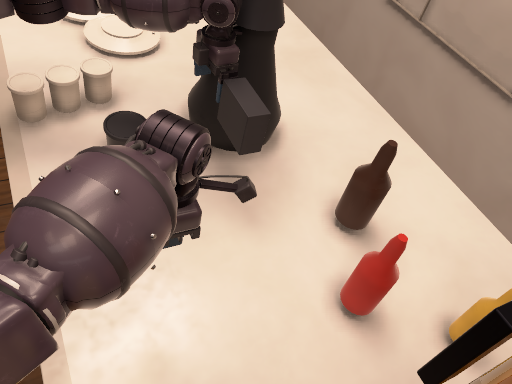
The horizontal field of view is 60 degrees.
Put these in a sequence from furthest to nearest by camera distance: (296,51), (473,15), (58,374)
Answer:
(473,15), (296,51), (58,374)

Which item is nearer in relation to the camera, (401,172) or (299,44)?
(401,172)

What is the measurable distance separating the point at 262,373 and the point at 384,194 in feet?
1.372

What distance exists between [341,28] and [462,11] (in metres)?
0.833

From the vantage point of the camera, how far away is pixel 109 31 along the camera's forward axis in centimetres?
126.7

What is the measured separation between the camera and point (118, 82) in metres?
1.179

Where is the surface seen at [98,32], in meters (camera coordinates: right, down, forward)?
(-0.454, -0.460, 1.270)

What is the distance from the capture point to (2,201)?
197.7cm

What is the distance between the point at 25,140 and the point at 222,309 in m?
0.584

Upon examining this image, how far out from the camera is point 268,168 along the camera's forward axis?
1071 mm

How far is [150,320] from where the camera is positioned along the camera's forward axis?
758 millimetres

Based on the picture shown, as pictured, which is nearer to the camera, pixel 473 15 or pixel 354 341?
pixel 354 341

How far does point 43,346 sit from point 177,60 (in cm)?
109.4

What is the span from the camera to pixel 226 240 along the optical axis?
0.903 metres

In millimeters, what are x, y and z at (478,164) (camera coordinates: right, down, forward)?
(1002, -124, 1985)

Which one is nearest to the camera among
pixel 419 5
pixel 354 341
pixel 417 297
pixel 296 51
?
pixel 354 341

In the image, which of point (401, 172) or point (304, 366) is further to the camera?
point (401, 172)

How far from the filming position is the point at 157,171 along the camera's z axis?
416mm

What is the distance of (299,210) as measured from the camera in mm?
999

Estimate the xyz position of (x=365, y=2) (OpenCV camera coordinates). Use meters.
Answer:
(0.597, -1.033, 2.402)

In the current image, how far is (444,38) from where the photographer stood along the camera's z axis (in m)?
2.010

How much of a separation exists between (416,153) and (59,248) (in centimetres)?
108.4

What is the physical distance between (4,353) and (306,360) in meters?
0.554
